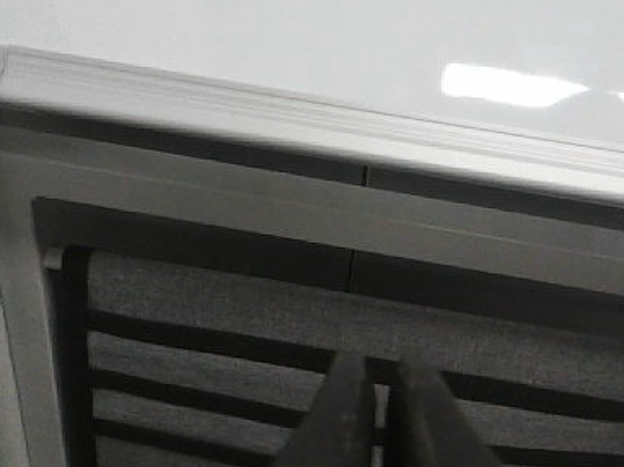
pixel x=245, y=65 camera depth: 27cm
pixel x=308, y=417 camera depth: 9cm
pixel x=621, y=158 camera depth: 26cm
pixel x=351, y=8 camera depth: 26cm
pixel x=533, y=410 camera depth: 37cm
